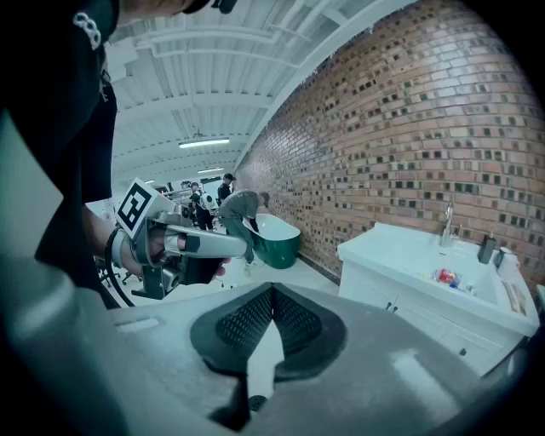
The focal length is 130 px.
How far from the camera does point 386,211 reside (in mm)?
776

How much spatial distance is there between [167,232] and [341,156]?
4.311 feet

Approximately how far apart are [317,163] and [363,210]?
2.362 ft

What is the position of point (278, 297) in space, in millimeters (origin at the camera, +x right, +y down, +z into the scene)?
(3, 63, 94)

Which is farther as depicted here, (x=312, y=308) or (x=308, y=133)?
(x=308, y=133)

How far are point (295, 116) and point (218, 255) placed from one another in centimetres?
193.2

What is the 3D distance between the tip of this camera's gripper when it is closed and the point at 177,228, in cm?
12.3

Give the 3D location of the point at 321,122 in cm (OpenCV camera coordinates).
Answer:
(49.4, -100.9, 111.0)

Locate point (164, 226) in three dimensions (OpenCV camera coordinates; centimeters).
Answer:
(-14.1, 1.0, 13.7)

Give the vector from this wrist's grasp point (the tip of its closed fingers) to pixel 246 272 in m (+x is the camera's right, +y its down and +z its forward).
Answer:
(-0.379, 0.708, 1.607)

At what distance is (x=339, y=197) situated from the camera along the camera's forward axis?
3.822ft

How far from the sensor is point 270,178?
2.537 meters

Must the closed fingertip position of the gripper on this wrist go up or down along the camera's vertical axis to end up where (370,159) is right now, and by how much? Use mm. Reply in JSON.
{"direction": "up", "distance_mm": 506}

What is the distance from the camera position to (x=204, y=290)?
4.733 ft

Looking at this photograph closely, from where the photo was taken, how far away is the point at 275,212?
265.9 cm

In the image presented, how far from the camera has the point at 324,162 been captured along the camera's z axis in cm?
122.9

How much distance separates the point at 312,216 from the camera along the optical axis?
1614 mm

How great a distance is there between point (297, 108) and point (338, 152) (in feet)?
2.972

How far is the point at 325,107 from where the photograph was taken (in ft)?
3.275

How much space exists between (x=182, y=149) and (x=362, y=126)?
463.6 cm

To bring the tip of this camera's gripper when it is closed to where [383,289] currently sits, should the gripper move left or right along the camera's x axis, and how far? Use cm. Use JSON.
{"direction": "right", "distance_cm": 53.4}

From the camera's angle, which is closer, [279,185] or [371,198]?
[371,198]

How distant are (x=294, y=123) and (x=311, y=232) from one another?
4.980ft

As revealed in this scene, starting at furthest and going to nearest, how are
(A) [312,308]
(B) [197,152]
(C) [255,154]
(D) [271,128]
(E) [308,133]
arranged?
(B) [197,152]
(C) [255,154]
(D) [271,128]
(E) [308,133]
(A) [312,308]

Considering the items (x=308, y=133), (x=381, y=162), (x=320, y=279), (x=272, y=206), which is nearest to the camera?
(x=381, y=162)

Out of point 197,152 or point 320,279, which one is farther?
point 197,152

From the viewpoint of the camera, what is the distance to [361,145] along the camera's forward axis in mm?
826
